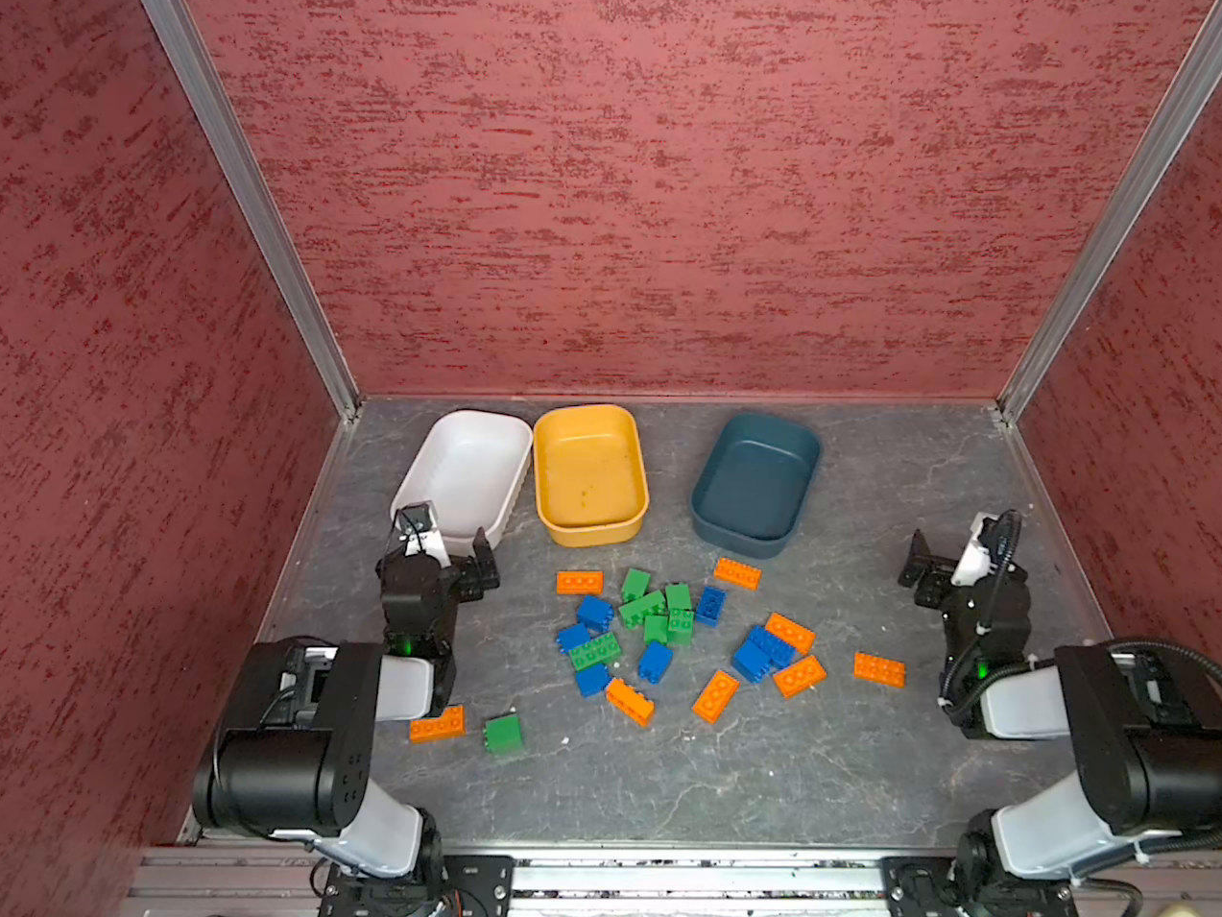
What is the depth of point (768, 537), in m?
0.986
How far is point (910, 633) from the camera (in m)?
0.964
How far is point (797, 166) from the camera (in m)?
0.931
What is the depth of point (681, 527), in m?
1.071
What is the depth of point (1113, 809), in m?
0.475
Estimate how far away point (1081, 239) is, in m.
1.035
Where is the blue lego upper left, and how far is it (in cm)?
(593, 612), 95.9 cm
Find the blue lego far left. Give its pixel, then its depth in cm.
(572, 637), 94.0 cm
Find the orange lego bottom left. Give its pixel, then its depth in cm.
(627, 699), 87.2 cm
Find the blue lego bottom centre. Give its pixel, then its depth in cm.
(654, 661), 93.1 cm
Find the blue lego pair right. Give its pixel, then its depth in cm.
(760, 653), 91.3 cm
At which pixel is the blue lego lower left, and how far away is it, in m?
(589, 683), 0.909 m
